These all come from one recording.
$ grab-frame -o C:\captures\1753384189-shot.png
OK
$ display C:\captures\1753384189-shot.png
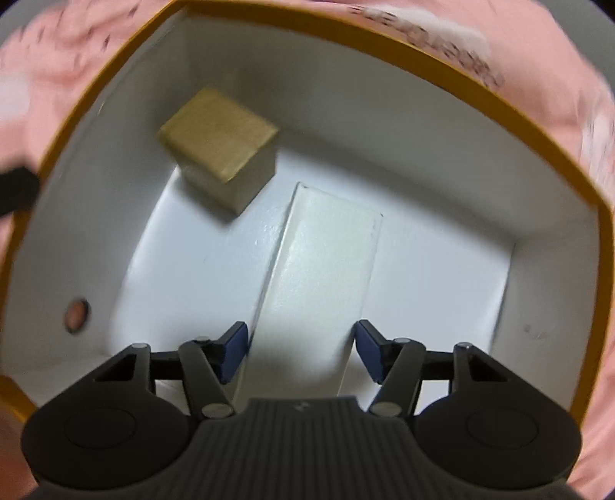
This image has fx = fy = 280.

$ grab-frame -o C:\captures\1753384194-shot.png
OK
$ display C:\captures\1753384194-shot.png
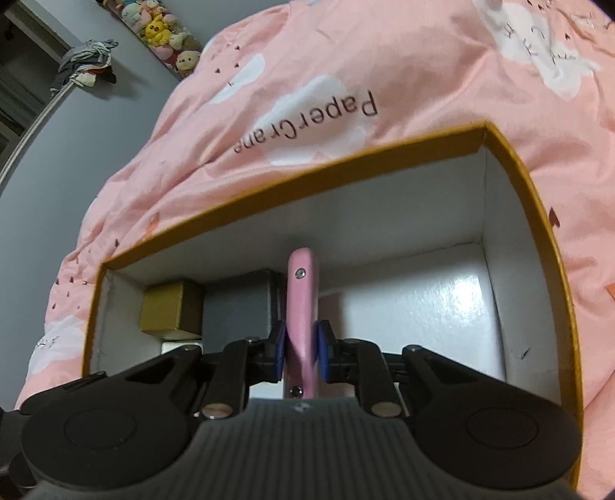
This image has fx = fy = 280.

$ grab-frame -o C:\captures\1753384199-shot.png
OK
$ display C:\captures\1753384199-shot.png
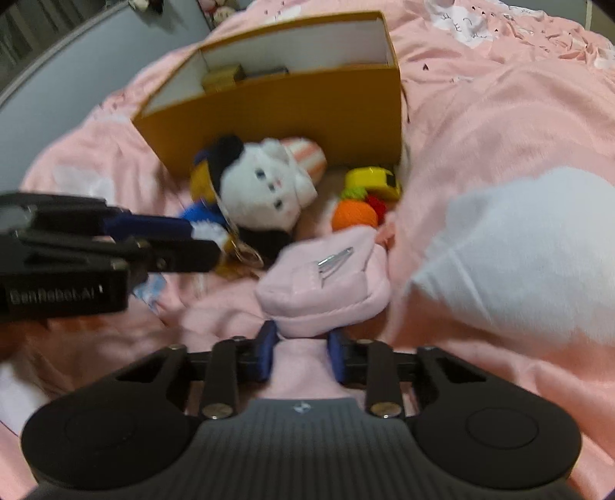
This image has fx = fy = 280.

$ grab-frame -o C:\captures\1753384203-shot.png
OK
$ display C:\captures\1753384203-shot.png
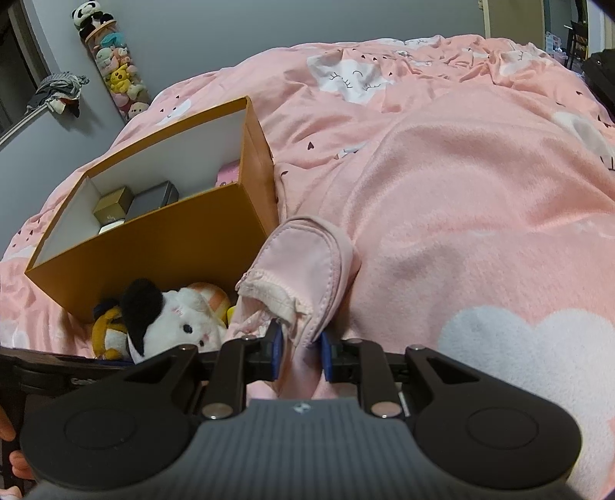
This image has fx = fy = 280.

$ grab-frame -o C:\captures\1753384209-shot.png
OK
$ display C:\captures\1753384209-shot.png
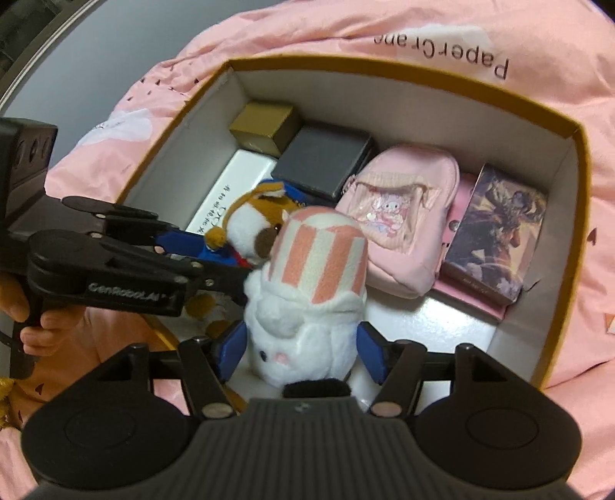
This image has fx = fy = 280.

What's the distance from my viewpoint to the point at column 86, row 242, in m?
Approximately 0.118 m
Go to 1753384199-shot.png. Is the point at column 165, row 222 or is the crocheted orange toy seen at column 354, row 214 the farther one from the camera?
The crocheted orange toy seen at column 354, row 214
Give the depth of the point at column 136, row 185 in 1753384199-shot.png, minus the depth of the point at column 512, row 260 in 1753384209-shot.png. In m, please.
0.163 m
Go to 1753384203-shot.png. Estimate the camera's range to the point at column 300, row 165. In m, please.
Approximately 0.384 m
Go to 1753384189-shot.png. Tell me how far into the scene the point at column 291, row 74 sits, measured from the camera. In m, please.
Approximately 0.131 m
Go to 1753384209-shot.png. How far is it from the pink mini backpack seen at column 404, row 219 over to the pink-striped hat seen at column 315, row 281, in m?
Approximately 0.088 m
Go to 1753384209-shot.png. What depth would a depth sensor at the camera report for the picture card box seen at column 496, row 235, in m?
Approximately 0.159 m
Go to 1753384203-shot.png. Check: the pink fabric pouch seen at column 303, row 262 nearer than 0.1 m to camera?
No
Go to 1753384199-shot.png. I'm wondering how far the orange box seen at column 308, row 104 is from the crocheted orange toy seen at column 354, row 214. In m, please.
Approximately 0.111 m
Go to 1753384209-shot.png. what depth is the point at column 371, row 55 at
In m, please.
Approximately 0.294 m
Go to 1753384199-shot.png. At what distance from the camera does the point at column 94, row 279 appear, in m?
Approximately 0.075 m
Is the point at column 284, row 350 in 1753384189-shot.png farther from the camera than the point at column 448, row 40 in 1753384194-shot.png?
No
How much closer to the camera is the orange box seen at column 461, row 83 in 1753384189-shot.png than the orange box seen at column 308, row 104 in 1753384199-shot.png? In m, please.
0.141 m
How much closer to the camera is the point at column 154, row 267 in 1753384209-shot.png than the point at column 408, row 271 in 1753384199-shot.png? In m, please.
0.057 m
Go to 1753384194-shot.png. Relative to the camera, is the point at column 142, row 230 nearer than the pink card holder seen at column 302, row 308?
No
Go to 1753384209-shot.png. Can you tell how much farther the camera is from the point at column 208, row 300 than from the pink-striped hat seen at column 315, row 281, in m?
Approximately 0.045 m
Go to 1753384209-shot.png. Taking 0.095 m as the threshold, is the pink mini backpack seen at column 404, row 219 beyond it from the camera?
Yes
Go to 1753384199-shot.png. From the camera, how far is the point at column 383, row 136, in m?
Approximately 0.259 m
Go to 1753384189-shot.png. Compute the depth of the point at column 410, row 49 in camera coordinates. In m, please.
Approximately 0.093 m
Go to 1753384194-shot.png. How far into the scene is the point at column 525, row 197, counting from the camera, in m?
Approximately 0.084 m
